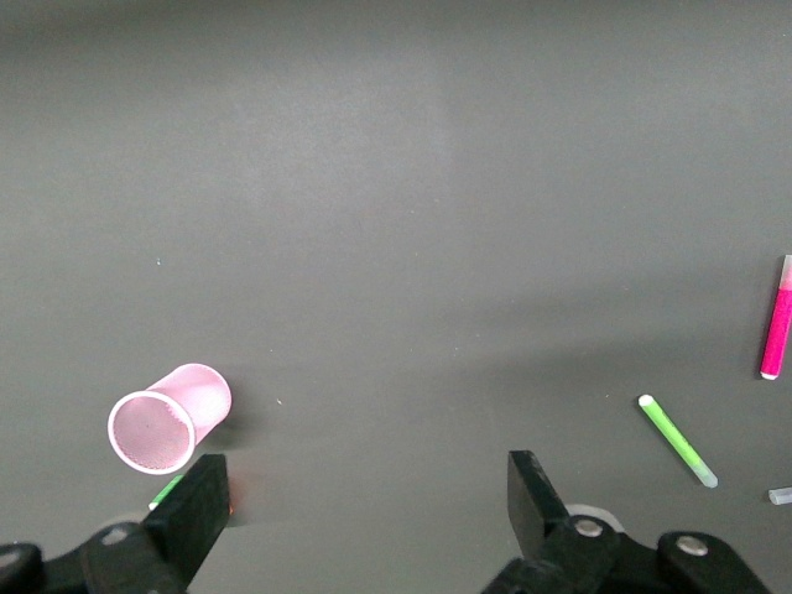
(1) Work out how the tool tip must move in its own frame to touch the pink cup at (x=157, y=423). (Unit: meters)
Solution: left: 0.247m, down: 0.097m and forward: 0.334m
